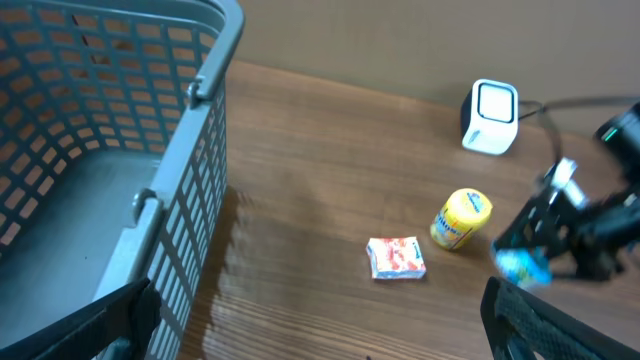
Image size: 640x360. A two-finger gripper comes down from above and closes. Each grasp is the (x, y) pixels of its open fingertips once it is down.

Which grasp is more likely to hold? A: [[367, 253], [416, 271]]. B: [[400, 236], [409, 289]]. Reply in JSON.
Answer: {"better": "B", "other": "too_narrow"}

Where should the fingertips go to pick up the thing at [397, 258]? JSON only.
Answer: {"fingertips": [[384, 236], [402, 290]]}

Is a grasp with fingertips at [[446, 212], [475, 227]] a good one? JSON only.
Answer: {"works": false, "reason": "too_narrow"}

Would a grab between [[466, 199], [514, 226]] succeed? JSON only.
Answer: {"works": false, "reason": "finger_hits_object"}

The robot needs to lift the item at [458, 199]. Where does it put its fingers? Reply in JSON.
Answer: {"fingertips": [[440, 198], [486, 233]]}

